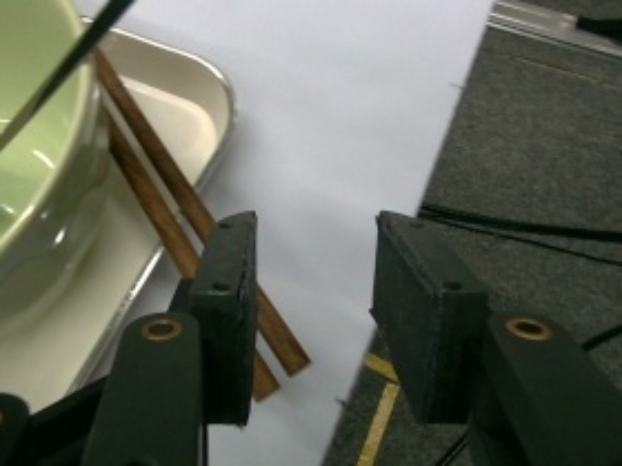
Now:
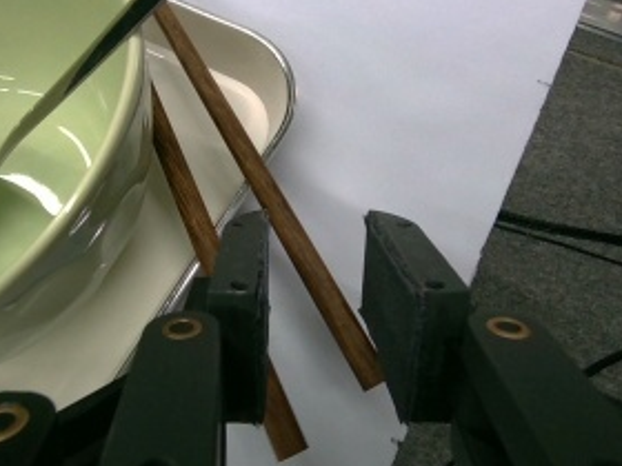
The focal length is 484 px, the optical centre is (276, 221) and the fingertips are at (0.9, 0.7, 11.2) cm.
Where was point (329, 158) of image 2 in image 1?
[272, 161]
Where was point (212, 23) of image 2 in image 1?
[158, 50]
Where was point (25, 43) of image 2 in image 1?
out of view
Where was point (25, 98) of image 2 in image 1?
out of view
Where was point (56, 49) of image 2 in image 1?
[21, 81]
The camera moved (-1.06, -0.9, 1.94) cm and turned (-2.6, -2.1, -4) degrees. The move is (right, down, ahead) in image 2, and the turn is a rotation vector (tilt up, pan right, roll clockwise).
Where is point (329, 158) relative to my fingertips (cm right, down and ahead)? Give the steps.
Match in image 1: (272, 161)
Lens distortion: small
With the camera's turn undone = (272, 161) rotated by (2.6, 2.1, 4) degrees = (295, 139)
Parallax in x = 295 - 329 = -34 px
Pixels from centre = 295 - 276 = 19 px
Depth = (focal length · move right - pixels from centre · move ahead) / parallax = (484 · (-1.06) - 19 · 1.94) / (-34) = (-513.04 - 36.86) / (-34) = -549.9 / (-34) = 16.2 cm
Right of the camera = (x - centre x) · depth / focal length = (329 - 276) · 16.2 / 484 = 1.8 cm
Down from the camera = (y - centre y) · depth / focal length = (158 - 221) · 16.2 / 484 = -2.1 cm
From the fingertips = (right, down, depth) - fingertips = (1.8, -2.1, 16.2) - (0.9, 0.7, 11.2) = (0.9, -2.8, 5.0) cm
Between the fingers? no
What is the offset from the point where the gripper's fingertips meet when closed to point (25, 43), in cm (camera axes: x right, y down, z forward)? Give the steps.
Match in image 1: out of view, so can't triangulate
Estimated depth ≈ 13.4 cm
Right of the camera = (x - centre x) · depth / focal length = (25 - 276) · 13.4 / 484 = -6.9 cm
Down from the camera = (y - centre y) · depth / focal length = (43 - 221) · 13.4 / 484 = -4.9 cm
From the fingertips = (right, down, depth) - fingertips = (-6.9, -4.9, 13.4) - (0.9, 0.7, 11.2) = (-7.8, -5.6, 2.2) cm
Between the fingers? no
